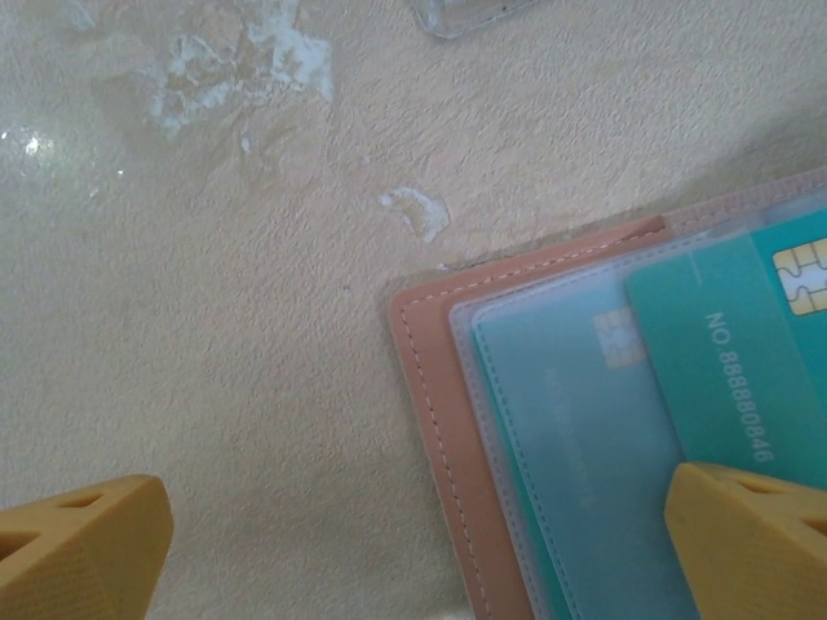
**Question:** What is the vertical displacement of the teal card at 724,375 from the gripper axis in the gripper's frame? In centimetres, please. A rough figure will do. Positive means down.
**Answer:** -2

**Question:** What left-right shift would put the TCP in line with the teal card at 724,375? In centimetres, please. A rough figure will do. Use signs: + is left.
**Answer:** -6

**Question:** Give the depth of the teal card at 724,375 relative to the camera. In centimetres, please. A rough figure will do.
**Answer:** 9

